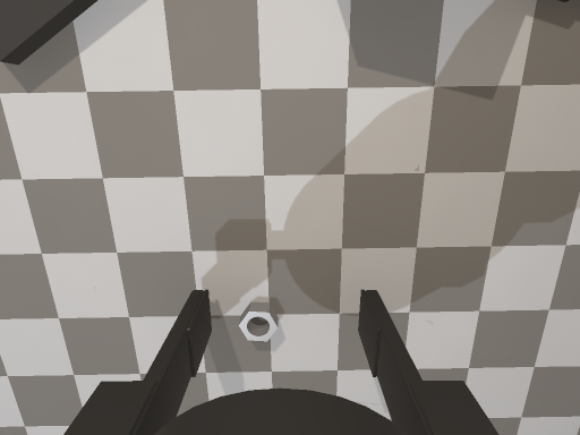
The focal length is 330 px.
Tell the distance of the fingers tips to the spot at pixel <272, 33>. (in cm) Roughly is fine. Leave out the unit. 12
Tell the distance of the fingers tips to the nut seen at <255, 329>. (in cm) Roughly is fine. Leave out the unit. 2
Tell the distance of the fingers tips to the spot at pixel <222, 365>. (in cm) Roughly is fine. Leave out the unit. 5
Tell the distance of the fingers tips to the spot at pixel <487, 267>. (in cm) Roughly is fine. Leave out the unit. 10
